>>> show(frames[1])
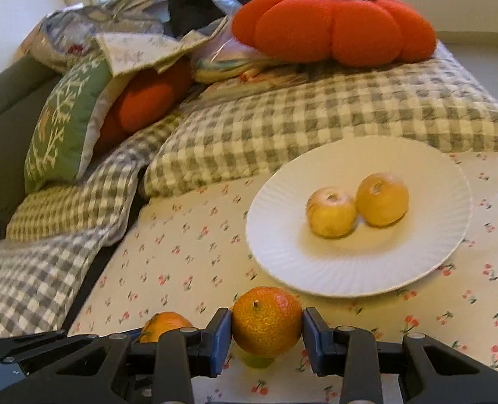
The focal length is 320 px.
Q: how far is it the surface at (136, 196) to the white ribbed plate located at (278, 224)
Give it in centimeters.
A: 31.7 cm
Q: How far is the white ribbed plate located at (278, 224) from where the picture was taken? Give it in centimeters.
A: 31.6 cm
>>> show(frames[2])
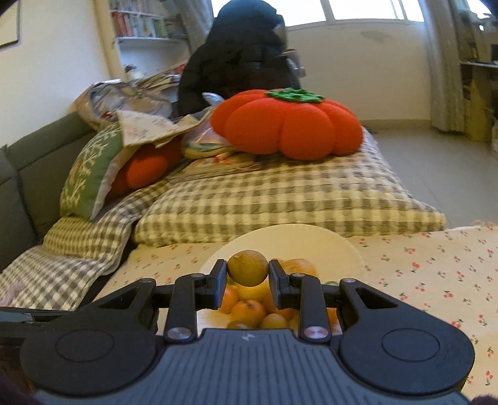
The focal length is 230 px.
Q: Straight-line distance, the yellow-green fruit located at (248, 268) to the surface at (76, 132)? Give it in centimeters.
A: 108.5 cm
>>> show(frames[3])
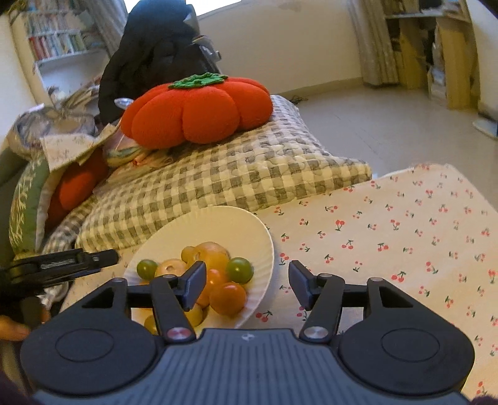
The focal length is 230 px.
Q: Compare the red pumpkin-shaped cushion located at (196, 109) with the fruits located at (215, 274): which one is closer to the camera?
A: The fruits
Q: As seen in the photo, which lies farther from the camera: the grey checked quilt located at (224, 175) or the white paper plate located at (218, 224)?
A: The grey checked quilt
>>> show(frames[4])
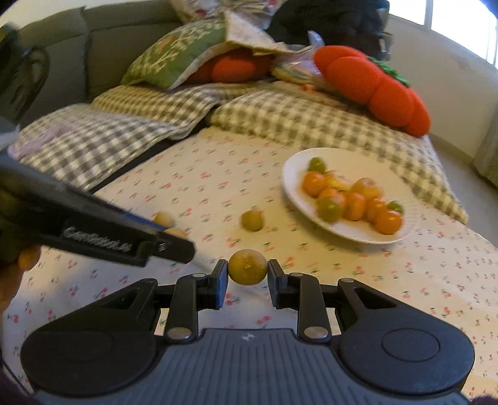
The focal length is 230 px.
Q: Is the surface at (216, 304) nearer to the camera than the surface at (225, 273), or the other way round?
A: The surface at (216, 304)
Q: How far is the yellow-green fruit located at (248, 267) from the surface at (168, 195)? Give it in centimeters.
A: 24.5 cm
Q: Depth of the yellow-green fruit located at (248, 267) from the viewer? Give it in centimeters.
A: 13.5 cm
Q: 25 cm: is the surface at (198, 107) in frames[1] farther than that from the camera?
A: Yes
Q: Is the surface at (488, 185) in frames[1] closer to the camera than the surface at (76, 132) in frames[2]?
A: Yes
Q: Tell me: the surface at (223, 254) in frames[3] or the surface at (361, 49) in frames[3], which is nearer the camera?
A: The surface at (223, 254) in frames[3]
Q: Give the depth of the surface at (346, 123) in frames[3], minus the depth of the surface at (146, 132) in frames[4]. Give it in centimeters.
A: 96.2 cm
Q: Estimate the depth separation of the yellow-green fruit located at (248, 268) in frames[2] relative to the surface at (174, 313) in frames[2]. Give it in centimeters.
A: 6.9 cm
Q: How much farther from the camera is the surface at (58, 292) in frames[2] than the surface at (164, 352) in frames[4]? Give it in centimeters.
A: 27.4 cm
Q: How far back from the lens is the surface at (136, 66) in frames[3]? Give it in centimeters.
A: 92.0 cm
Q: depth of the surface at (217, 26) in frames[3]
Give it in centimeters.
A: 161.5 cm
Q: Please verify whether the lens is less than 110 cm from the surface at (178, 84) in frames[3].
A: Yes
